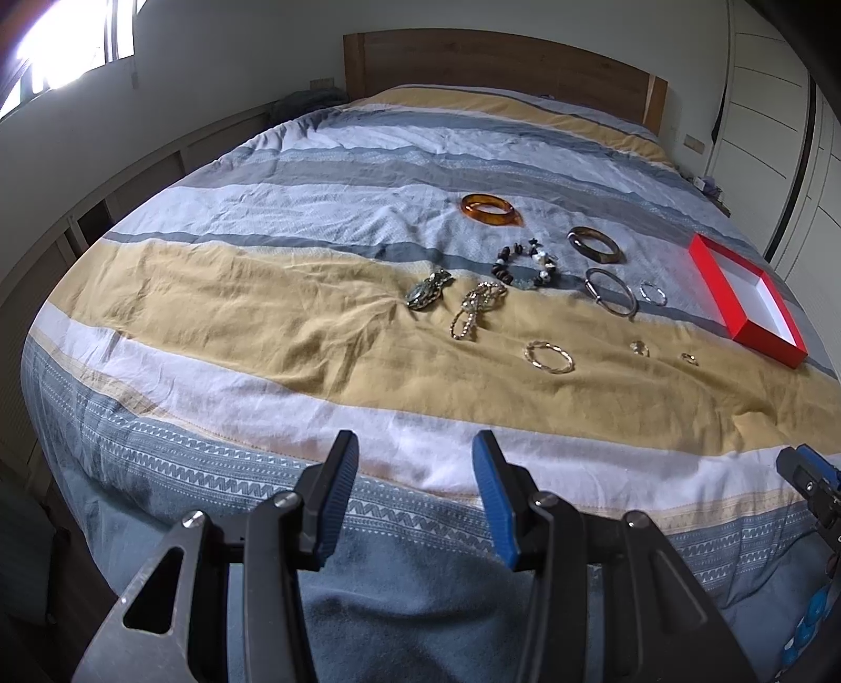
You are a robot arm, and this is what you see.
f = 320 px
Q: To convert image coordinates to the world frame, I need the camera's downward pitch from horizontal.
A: 48 deg
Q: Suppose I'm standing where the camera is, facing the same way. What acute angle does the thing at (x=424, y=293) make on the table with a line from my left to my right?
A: 51 deg
